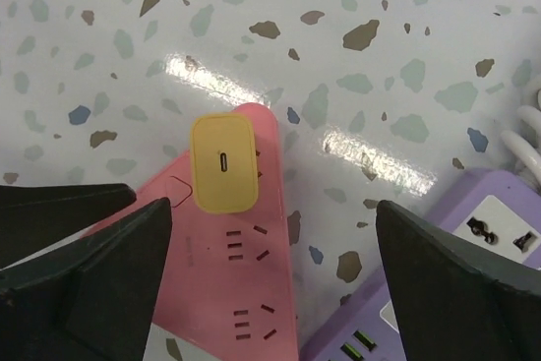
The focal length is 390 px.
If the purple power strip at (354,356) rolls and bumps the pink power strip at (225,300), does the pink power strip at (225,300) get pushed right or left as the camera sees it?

left

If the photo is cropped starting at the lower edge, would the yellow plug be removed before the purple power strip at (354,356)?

no

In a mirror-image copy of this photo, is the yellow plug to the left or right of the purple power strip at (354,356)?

right

